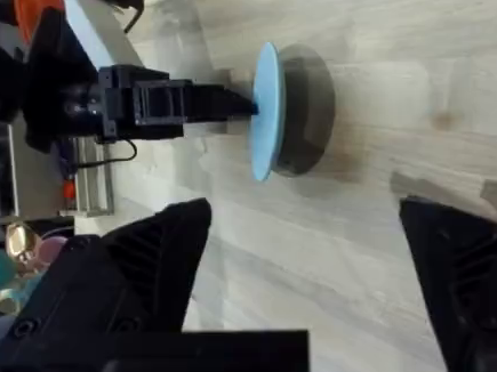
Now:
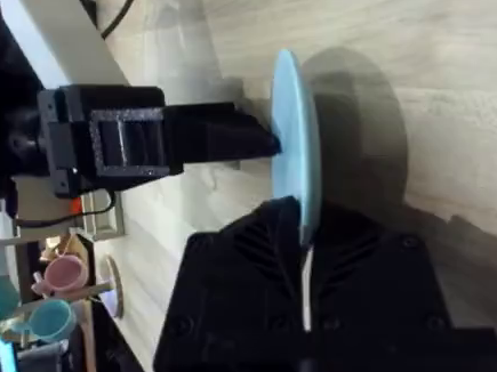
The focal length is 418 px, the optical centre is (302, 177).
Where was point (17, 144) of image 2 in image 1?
[70, 108]
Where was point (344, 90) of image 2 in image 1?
[300, 69]
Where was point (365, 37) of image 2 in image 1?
[311, 37]
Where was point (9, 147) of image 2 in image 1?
[63, 111]
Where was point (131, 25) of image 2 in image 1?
[132, 36]
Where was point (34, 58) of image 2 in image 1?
[90, 48]
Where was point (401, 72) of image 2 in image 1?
[331, 56]
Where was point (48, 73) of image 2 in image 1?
[99, 58]
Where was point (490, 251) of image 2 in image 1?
[378, 148]
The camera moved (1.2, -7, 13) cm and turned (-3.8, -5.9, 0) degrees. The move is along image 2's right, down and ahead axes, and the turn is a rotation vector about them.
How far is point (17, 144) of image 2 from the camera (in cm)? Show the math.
Same point in image 1: (70, 108)
Lens distortion: small
Without the rotation = (70, 108) rotated by (3.8, 5.9, 0) degrees = (121, 83)
Disparity in x = 121 − 17 = 104 px
Pixels from centre = 121 − 302 = -181 px
Depth = (focal length × move right − pixels from centre × move ahead) ÷ disparity = (418 × 1.2 − (-181) × 13) ÷ 104 = (501.6 − (-2353)) ÷ 104 = 2854.6 ÷ 104 = 27.4 cm
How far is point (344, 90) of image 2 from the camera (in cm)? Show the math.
Same point in image 1: (300, 69)
Lens distortion: small
Without the rotation = (300, 69) rotated by (3.8, 5.9, 0) degrees = (344, 38)
Disparity in y = 38 − 90 = -52 px
Pixels from centre = 38 − 177 = -139 px
Depth = (focal length × move down − pixels from centre × move ahead) ÷ disparity = (418 × (-7) − (-139) × 13) ÷ (-52) = (-2926 − (-1807)) ÷ (-52) = -1119 ÷ (-52) = 21.5 cm
